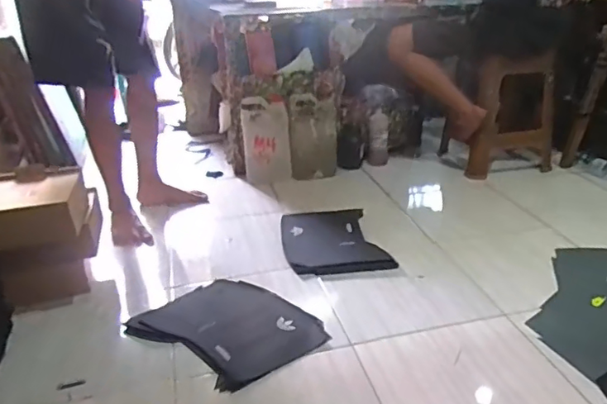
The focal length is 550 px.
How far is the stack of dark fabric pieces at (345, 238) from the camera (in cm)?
172.2
